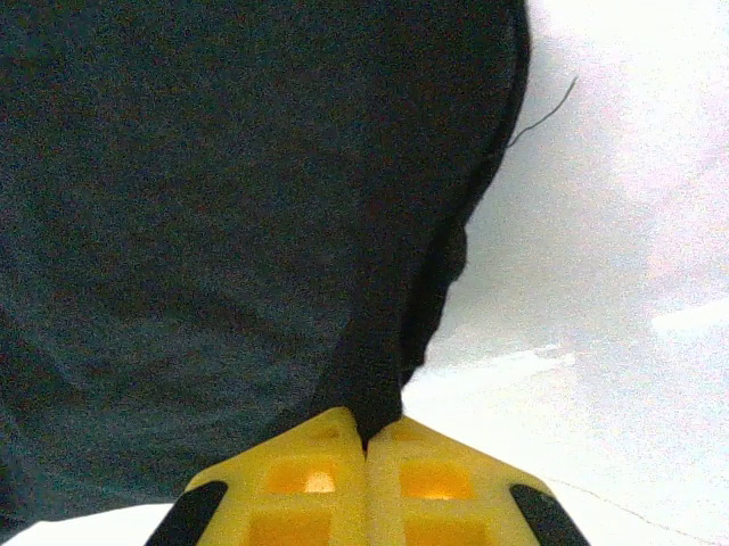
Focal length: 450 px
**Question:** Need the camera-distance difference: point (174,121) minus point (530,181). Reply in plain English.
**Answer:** The depth of point (174,121) exceeds that of point (530,181) by 21mm.

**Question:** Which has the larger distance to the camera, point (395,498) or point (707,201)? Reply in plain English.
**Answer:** Of the two, point (395,498) and point (707,201), the farther is point (707,201).

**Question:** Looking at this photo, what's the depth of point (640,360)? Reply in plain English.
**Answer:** The range from the camera to point (640,360) is 104mm.

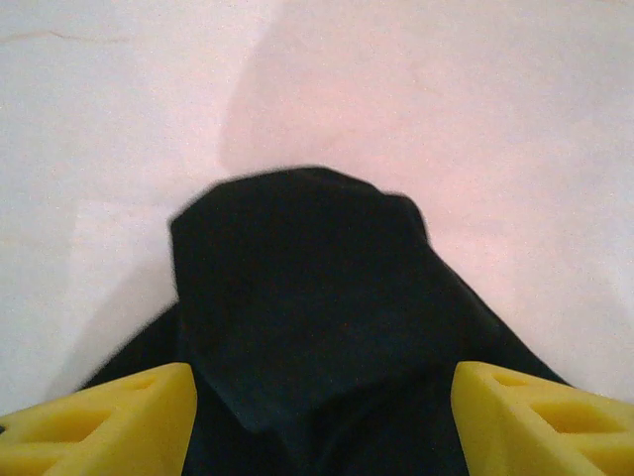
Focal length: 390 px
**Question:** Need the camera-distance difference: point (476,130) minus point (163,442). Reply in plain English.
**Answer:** The depth of point (476,130) exceeds that of point (163,442) by 81mm.

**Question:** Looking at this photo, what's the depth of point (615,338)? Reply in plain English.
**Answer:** The range from the camera to point (615,338) is 164mm.

